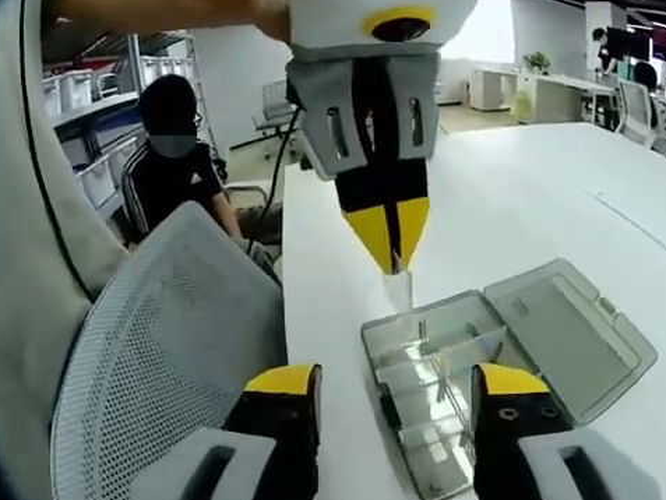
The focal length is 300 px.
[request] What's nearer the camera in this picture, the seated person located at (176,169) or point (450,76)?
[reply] Pretty sure it's the seated person located at (176,169).
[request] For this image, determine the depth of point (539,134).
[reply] It's about 71.4 centimetres away.
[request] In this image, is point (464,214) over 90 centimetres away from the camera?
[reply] No
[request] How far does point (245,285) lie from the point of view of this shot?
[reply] About 34.1 centimetres from the camera.
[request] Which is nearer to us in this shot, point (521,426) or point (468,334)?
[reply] I'd say point (521,426).
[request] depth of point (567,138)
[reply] About 66.0 centimetres from the camera.
